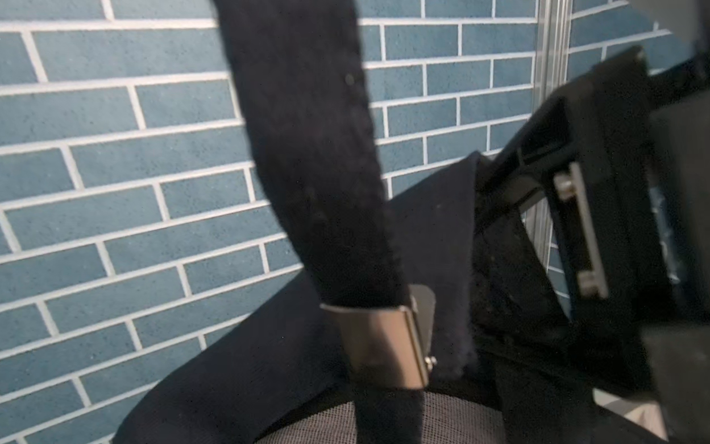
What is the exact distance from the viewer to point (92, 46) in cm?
36.2

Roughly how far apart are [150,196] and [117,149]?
0.154 ft

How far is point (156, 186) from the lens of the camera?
399 millimetres

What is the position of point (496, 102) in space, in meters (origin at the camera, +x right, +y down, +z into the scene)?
(0.223, -0.169, 0.626)

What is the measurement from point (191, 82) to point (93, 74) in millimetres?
80

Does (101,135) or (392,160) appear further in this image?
(392,160)

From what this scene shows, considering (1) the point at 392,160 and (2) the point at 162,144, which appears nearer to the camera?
(2) the point at 162,144

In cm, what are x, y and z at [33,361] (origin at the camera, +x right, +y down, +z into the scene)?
(-30.9, 12.7, 36.1)

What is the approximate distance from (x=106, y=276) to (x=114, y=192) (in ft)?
0.258

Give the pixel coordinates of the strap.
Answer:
(303,124)

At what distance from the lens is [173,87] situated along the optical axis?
1.303ft

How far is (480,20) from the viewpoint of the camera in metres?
0.582

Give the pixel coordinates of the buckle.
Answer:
(383, 343)

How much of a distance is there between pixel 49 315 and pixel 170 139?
194 millimetres

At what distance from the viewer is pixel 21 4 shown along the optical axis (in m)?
0.336

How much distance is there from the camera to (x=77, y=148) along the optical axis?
14.23 inches

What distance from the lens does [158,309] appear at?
41.4 cm

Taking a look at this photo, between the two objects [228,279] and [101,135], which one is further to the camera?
[228,279]

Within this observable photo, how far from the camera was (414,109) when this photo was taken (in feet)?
1.811
